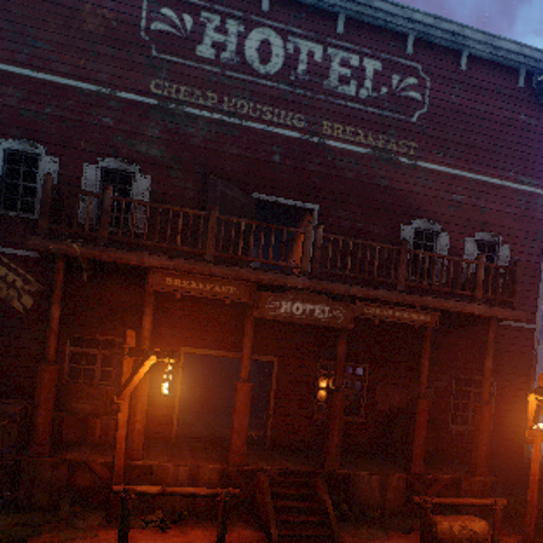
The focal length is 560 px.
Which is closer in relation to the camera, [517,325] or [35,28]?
[35,28]

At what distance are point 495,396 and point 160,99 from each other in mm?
11794

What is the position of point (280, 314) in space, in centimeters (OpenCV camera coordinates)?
(20, 91, 1090)

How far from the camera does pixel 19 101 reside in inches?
544

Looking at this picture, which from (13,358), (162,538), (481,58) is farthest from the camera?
(481,58)

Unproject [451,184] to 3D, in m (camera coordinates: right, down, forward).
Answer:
(5.12, -2.33, 15.86)

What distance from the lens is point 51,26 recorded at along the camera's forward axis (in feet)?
46.7

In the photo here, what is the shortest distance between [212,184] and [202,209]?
1134 mm

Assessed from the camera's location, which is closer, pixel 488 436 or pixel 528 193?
pixel 488 436

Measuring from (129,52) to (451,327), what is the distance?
10.4 m

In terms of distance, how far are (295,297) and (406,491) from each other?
5.01m

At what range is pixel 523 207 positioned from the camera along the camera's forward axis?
53.3ft

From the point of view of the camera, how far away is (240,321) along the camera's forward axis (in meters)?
14.0

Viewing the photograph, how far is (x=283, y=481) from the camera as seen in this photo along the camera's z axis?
11.0 meters

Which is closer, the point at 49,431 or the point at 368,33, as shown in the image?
the point at 49,431

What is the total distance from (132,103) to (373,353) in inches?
333

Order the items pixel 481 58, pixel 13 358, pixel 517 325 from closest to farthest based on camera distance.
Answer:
pixel 13 358 → pixel 517 325 → pixel 481 58

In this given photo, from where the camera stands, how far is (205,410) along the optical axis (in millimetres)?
22314

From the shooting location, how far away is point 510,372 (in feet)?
50.5

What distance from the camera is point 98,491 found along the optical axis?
403 inches

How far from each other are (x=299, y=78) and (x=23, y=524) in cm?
1206

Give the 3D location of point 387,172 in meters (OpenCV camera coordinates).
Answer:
(3.21, -2.55, 15.50)

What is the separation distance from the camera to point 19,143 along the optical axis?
13.6 m
